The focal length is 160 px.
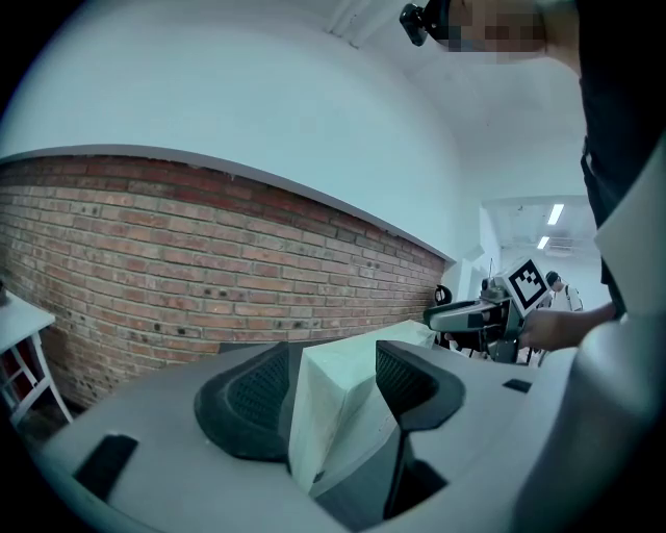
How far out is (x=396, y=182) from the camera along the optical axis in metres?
0.804

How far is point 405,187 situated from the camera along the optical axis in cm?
84.5

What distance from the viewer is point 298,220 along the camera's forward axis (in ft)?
2.235

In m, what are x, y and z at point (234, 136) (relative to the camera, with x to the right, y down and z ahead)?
(-0.340, -0.436, 0.390)

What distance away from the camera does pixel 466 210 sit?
4.458 ft

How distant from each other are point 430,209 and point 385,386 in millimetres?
1251

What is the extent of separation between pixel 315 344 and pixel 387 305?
57.0 cm

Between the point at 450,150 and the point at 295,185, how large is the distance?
1.912 meters

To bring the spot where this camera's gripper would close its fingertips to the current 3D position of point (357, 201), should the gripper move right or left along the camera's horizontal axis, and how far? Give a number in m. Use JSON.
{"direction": "right", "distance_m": 0.095}

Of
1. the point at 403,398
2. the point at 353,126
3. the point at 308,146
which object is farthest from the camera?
the point at 353,126

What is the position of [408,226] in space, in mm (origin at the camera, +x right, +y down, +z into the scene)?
(447, -232, 883)

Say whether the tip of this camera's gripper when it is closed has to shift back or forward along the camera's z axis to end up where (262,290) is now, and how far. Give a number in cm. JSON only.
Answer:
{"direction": "forward", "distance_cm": 51.4}

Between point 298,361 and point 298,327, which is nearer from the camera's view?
point 298,361

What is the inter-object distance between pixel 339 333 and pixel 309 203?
0.712 m

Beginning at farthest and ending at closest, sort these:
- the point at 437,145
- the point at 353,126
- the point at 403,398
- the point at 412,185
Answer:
the point at 437,145, the point at 412,185, the point at 353,126, the point at 403,398

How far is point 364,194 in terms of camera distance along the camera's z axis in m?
0.691

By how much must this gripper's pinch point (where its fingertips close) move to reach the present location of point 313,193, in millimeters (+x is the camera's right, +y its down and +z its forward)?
(-93, -345, 491)

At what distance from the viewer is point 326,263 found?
2.538 feet

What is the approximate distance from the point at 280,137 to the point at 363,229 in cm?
61.2

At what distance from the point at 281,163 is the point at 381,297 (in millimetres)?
921

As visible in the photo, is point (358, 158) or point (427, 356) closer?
point (427, 356)

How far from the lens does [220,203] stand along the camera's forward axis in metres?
0.508

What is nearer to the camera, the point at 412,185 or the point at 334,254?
the point at 334,254

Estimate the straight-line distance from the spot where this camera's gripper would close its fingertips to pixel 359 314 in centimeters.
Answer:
85.4

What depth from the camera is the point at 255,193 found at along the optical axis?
1.881 ft

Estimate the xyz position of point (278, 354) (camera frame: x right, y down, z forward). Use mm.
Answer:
(-31, 50, 78)

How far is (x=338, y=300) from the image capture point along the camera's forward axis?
82.9 centimetres
